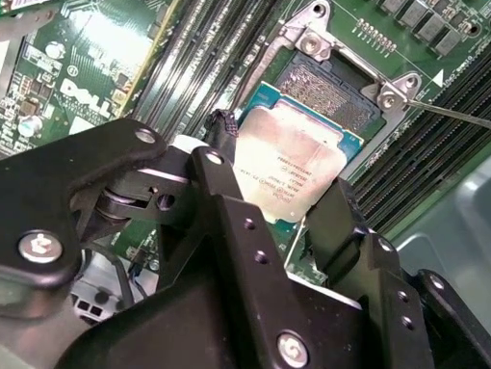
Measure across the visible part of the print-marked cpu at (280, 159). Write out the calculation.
True size ~ 4.3 cm
Opposite edges: (238, 134), (328, 187)
Apparent size = sqrt((328 - 238)**2 + (187 - 134)**2) = 104 px
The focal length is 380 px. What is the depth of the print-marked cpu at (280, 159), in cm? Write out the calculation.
Depth = focal length * true size / apparent size = 380 * 4.3 / 104 = 15.7 cm
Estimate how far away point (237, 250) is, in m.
0.08
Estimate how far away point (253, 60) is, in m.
0.18
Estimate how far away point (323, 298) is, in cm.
9.2
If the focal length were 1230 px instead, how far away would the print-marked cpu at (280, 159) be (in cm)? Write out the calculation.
Depth = focal length * true size / apparent size = 1230 * 4.3 / 104 = 50.9 cm
